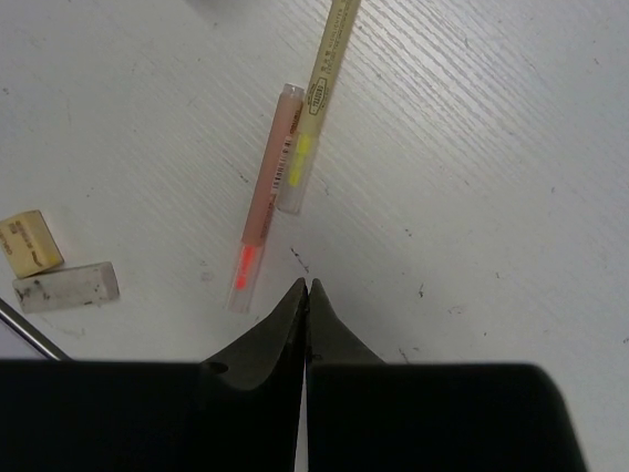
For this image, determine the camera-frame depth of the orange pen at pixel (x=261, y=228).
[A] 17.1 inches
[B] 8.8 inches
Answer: B
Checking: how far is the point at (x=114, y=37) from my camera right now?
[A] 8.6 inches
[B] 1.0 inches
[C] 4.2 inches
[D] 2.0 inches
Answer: A
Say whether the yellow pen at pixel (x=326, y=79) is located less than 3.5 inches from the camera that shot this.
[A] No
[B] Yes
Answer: A
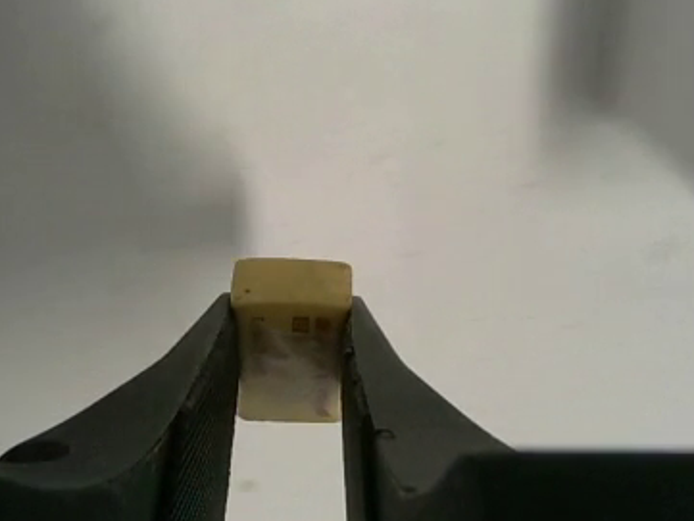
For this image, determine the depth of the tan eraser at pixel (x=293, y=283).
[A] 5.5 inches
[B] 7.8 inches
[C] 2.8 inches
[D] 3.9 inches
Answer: A
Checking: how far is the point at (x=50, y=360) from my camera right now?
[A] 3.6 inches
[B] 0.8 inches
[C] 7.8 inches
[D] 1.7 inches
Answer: C
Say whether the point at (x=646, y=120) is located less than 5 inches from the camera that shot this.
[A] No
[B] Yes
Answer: A
